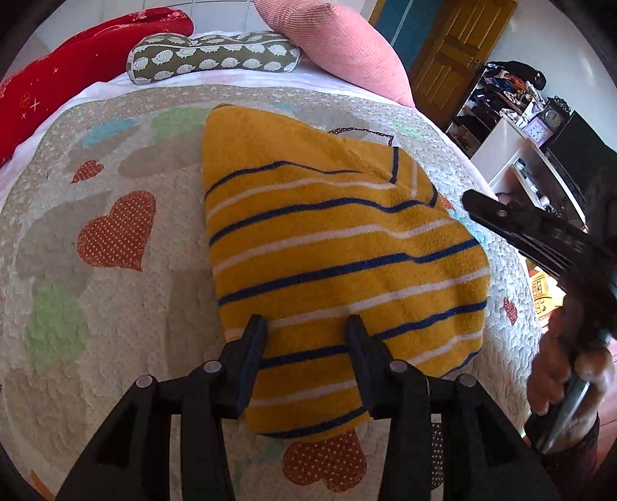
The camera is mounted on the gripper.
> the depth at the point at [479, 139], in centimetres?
around 138.6 cm
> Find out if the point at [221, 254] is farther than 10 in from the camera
no
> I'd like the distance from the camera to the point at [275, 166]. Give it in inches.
around 6.6 in
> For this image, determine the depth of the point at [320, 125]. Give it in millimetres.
around 312 mm
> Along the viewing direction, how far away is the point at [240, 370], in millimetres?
around 76 mm
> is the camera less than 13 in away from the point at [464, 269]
yes
